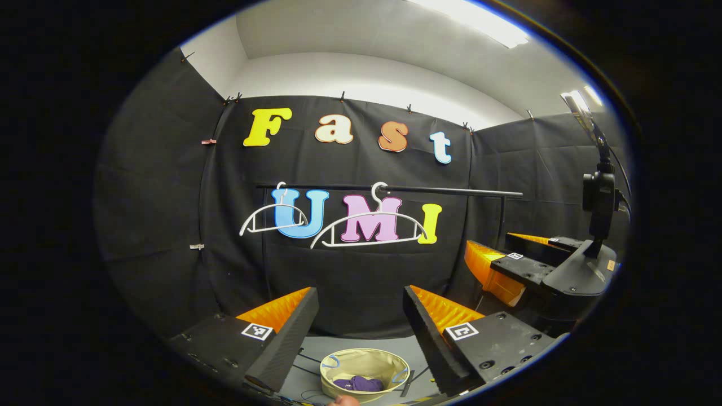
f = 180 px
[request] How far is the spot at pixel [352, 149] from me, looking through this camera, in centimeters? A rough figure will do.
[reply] ~104 centimeters.
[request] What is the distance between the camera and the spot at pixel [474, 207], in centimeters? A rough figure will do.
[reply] ~118 centimeters.
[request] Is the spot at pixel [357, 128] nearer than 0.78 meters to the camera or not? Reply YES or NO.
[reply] NO.
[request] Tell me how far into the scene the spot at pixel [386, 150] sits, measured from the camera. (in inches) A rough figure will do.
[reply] ~43 inches.
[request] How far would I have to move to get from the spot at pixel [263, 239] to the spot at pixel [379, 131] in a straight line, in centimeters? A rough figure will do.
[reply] ~98 centimeters.
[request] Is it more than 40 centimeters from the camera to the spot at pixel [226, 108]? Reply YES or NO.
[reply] YES.
